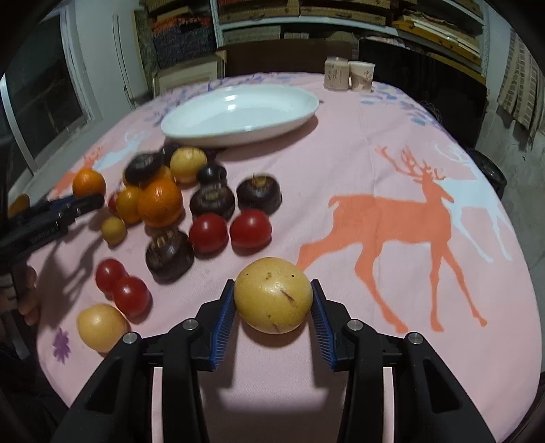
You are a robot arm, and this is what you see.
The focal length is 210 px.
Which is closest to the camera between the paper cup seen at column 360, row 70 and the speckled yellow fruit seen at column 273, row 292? The speckled yellow fruit.
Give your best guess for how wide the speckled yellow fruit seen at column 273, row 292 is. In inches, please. 1.6 in.
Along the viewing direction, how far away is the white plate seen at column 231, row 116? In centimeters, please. 32.4 cm.
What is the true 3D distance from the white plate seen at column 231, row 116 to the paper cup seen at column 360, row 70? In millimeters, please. 359 mm.
